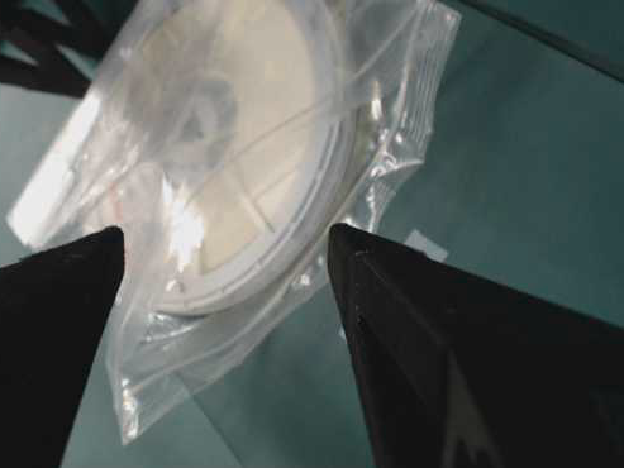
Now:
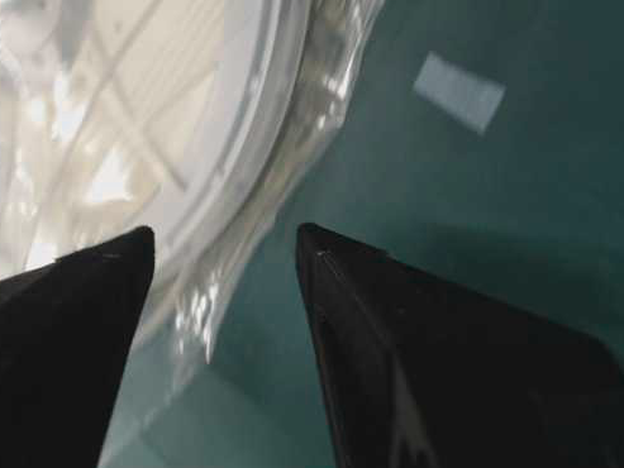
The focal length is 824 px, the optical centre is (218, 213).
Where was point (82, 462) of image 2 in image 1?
on the gripper
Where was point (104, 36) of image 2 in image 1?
[237, 153]
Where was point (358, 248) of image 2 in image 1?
on the gripper
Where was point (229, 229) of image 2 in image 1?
[295, 260]
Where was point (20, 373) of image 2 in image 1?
on the gripper
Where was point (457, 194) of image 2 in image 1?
hidden
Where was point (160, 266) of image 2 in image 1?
[252, 283]
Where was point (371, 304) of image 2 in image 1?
on the gripper
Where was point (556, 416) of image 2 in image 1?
on the gripper
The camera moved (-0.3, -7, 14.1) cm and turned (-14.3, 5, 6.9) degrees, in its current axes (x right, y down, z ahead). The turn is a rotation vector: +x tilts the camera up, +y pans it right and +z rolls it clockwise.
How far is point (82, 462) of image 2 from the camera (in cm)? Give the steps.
Same point in image 1: it moves with the camera, so can't triangulate
Depth: about 12.1 cm
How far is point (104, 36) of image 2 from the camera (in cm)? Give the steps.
Same point in image 1: (237, 153)
Lens distortion: small
Corrected for the turn = (237, 153) rotated by (14.3, -5, -6.9) degrees = (143, -60)
Shift in y = -60 - 36 = -96 px
Pixels from centre = -60 - 213 = -273 px
Depth = (focal length * move down - pixels from centre * move ahead) / shift = (824 * (-7) - (-273) * 14.1) / (-96) = (-5768 - (-3849.3)) / (-96) = -1918.7 / (-96) = 20.0 cm
